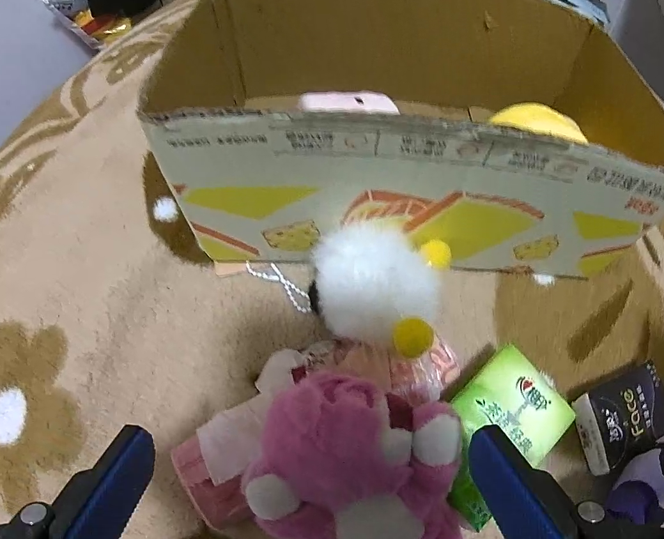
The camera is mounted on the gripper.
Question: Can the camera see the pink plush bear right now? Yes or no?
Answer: yes

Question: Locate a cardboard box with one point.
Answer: x=381, y=182

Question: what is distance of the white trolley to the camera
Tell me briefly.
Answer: The camera can't see the white trolley from here.

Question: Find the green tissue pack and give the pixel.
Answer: x=509, y=412

